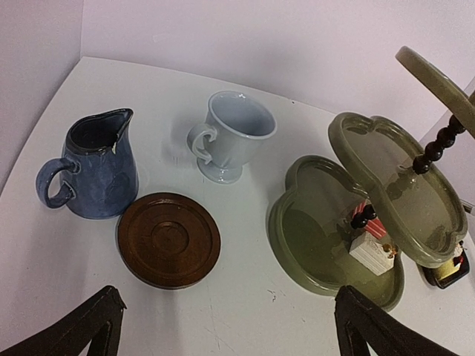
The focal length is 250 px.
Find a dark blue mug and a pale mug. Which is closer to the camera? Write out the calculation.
Dark blue mug: at (96, 168), depth ≈ 20.7 cm
Pale mug: at (234, 136), depth ≈ 26.6 cm
Depths: 20.7 < 26.6
Answer: dark blue mug
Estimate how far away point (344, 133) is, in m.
0.270
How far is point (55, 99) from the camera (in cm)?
32.8
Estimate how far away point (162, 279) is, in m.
0.222
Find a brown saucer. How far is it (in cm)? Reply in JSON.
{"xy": [168, 240], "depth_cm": 25.2}
